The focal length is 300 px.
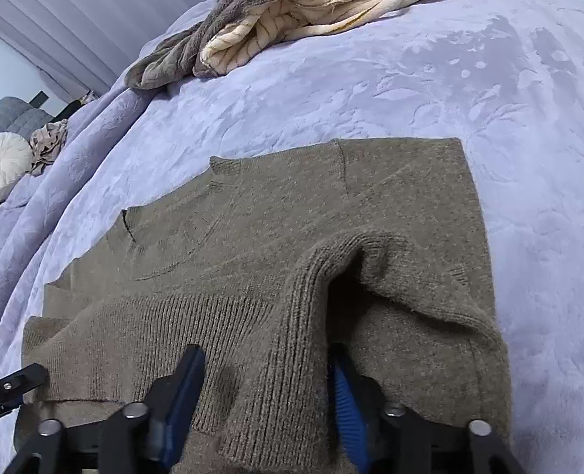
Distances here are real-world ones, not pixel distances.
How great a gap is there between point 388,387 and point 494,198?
4.54 inches

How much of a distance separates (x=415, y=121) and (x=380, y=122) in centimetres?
2.6

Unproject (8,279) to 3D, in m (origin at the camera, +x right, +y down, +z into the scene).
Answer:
(-0.549, 0.062, 0.394)

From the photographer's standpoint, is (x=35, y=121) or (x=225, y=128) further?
(x=35, y=121)

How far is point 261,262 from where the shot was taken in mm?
177

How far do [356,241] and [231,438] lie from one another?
8.7 cm

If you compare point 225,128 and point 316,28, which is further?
point 316,28

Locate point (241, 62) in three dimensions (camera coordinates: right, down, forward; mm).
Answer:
(-66, -256, 384)

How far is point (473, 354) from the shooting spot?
94 mm

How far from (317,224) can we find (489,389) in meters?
0.12

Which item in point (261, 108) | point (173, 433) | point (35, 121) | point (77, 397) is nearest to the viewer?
point (173, 433)

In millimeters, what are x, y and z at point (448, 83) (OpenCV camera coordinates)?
(124, -123, 194)

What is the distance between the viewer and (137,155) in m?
0.38

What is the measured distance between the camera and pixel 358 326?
0.12m

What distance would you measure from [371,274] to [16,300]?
613mm

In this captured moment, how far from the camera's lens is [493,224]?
0.440 feet

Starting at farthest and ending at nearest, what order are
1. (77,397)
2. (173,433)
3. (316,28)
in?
1. (316,28)
2. (77,397)
3. (173,433)

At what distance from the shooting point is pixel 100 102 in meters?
0.54

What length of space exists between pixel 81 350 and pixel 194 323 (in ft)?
0.34

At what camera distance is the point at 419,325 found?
111 millimetres

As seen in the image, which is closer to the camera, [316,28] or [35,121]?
[316,28]

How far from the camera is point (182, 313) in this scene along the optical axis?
0.498ft

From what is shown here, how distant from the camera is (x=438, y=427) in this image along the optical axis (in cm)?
6.5
